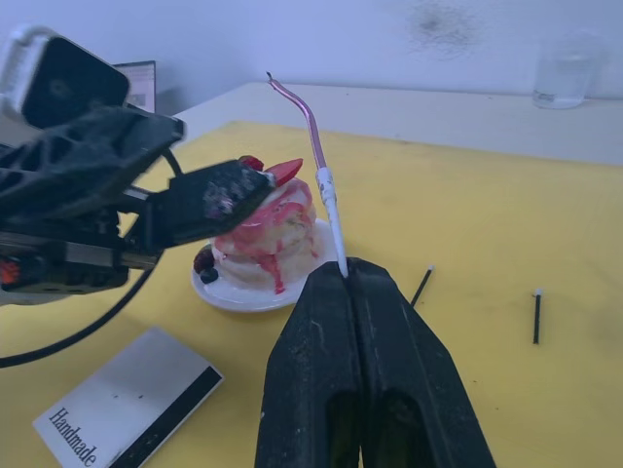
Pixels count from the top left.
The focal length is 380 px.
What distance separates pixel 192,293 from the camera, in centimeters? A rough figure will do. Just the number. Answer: 30
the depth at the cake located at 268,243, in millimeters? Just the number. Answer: 255
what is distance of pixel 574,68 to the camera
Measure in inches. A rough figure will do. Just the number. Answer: 21
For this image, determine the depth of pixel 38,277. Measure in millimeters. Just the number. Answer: 140
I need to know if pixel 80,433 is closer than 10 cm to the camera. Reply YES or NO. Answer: NO.
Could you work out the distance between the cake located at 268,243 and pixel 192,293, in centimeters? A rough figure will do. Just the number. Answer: 9
